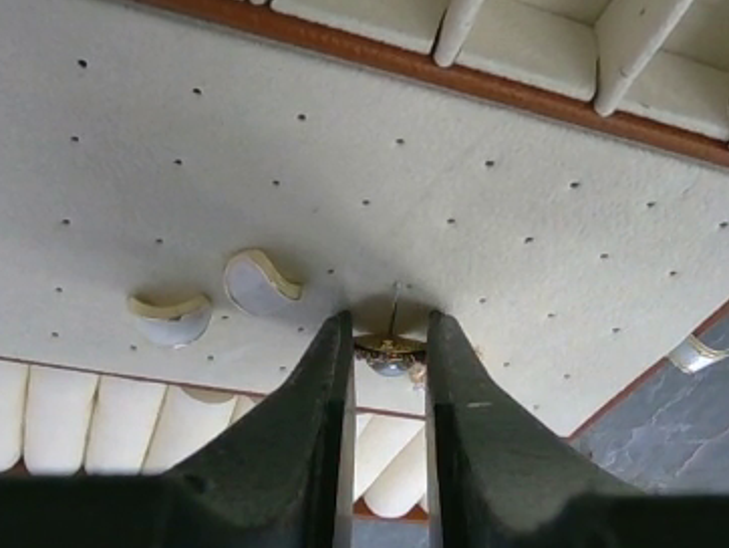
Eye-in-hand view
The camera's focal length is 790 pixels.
(1) please estimate depth for the spot at <303, 379>
(in cm) Reply in plain English.
Solution: 10.8cm from the camera.
(2) Please tell me whether the spot at <220, 113> or the spot at <254, 345> is farther from the camera. Reply in plain English.
Solution: The spot at <254, 345> is more distant.
(3) How far away from the viewer does the spot at <15, 21> sit? (in cm) Reply in plain English.
Solution: 9.7cm.
(4) Please tell me the depth of the spot at <194, 172> as seen from the camera. (in cm) Reply in plain English.
Solution: 11.8cm.
(5) What's the camera depth reading for the spot at <121, 117>? (in cm) Reply in plain English.
Solution: Roughly 10.9cm from the viewpoint.
(6) What distance separates the spot at <615, 47> from the camera? (in cm) Reply in plain English.
Solution: Close to 10.9cm.
(7) I'm wondering how far the spot at <121, 117> is from the spot at <194, 172>. (in cm) Reply in plain English.
Solution: Close to 1.3cm.
